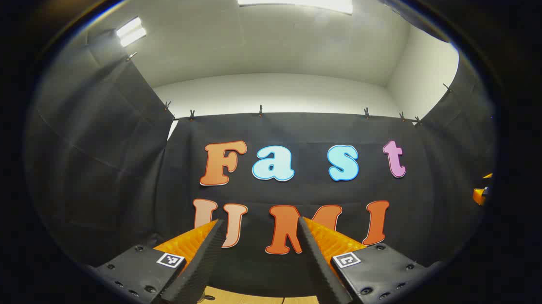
(1) Quick one: depth of the black cloth wall at 289,135 (centimetres)? Tell me briefly.
Solution: Somewhere near 49.3 cm.
(2) I'd like the distance from the camera to pixel 273,227. Report lengths in centimetres. Tell me briefly.
Solution: It's 40.5 cm away.
(3) Could you tell me how far apart the black cloth wall at 289,135 and pixel 273,227 really are (centimetres)? Tell me briefly.
Solution: Around 32.8 cm, point to point.
